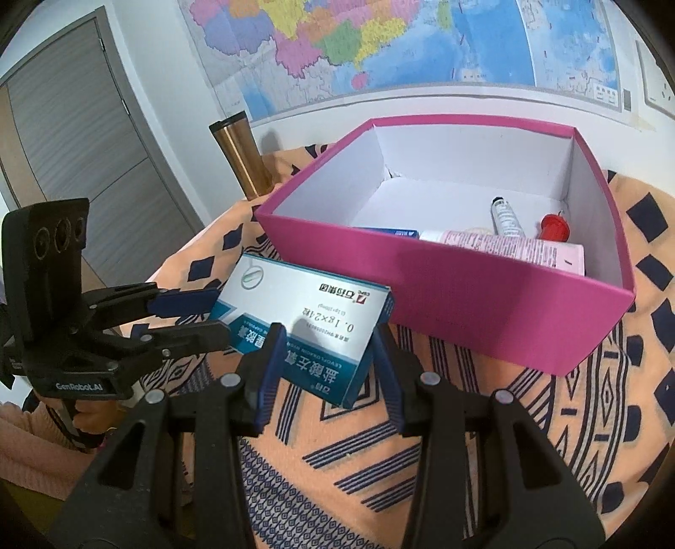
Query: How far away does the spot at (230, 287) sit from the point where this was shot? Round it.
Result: 7 in
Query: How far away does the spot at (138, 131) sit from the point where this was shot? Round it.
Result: 38 in
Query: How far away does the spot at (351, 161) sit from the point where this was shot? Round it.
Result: 13 in
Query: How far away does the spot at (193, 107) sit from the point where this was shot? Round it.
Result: 29 in
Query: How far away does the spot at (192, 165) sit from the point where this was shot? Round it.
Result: 43 in
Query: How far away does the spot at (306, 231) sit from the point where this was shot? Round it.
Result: 8 in
